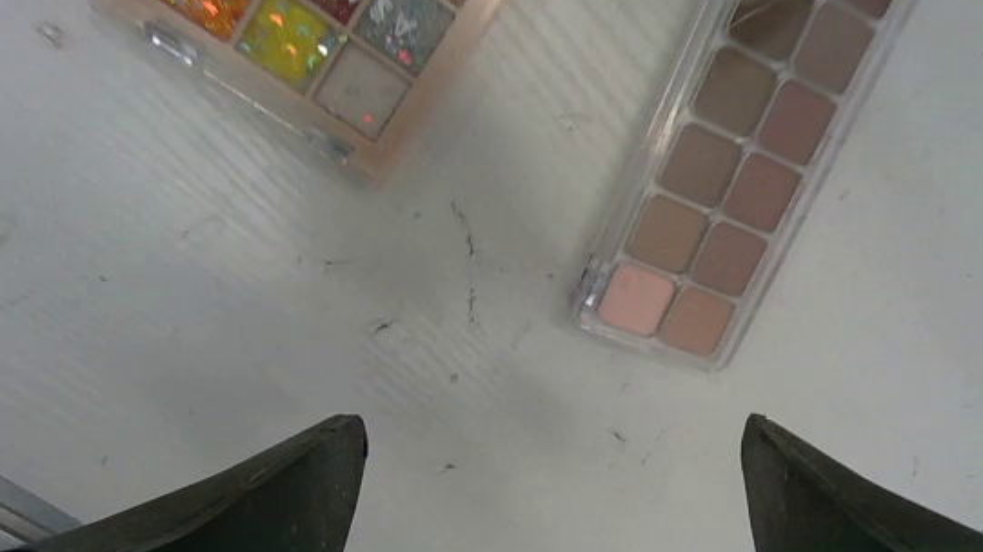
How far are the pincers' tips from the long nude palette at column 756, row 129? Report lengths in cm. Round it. Something like 11 centimeters.
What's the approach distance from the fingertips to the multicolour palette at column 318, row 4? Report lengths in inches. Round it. About 3 inches, forward only.
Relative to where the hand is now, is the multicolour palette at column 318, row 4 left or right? I'm going with left.
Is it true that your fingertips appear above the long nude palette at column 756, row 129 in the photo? No.
